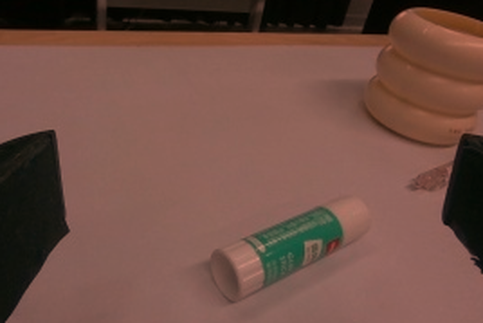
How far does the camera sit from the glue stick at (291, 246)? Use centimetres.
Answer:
19.3 cm
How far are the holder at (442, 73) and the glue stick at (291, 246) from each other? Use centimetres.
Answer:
21.8 cm
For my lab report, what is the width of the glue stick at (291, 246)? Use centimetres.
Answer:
2.4 cm
